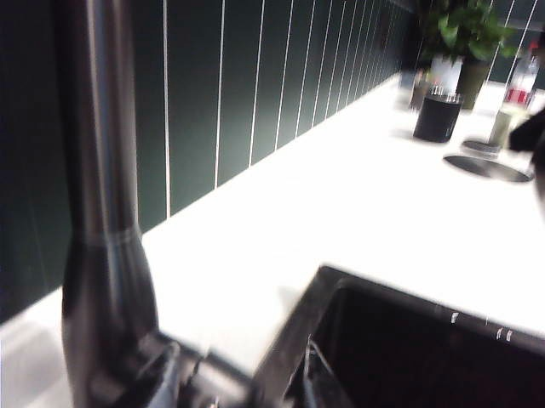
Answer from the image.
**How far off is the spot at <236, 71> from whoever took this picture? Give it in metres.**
0.369 m

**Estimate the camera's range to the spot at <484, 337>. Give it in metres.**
0.337 m

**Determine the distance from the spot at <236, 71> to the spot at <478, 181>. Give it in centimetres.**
51.2 cm

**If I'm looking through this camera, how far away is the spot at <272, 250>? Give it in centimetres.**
41.8 cm

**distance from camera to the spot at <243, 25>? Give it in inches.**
14.2 in

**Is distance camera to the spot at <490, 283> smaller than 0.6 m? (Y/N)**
Y

